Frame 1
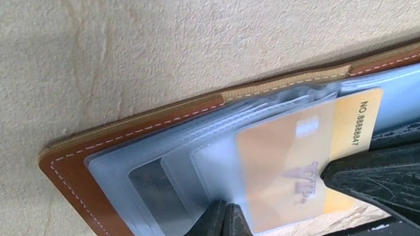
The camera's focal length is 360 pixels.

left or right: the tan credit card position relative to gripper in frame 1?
right
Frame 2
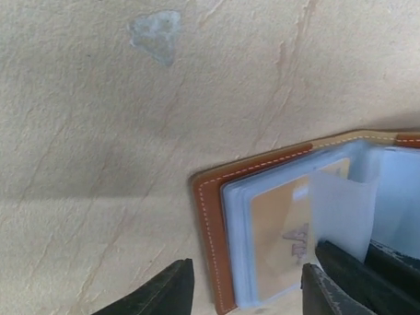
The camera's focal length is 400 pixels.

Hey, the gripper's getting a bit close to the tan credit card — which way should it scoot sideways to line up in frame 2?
right
